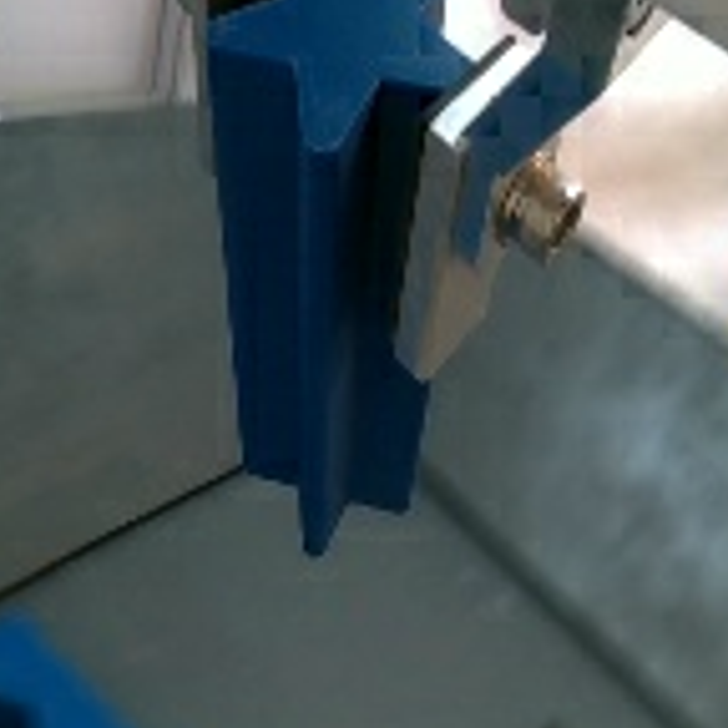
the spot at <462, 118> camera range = 10.5 centimetres
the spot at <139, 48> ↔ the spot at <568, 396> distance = 70.7 centimetres
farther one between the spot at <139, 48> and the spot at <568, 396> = The spot at <139, 48>
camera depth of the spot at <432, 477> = 65.1 centimetres
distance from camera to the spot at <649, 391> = 63.1 centimetres
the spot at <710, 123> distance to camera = 70.4 centimetres
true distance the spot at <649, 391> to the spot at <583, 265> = 9.7 centimetres
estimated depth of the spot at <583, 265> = 67.7 centimetres
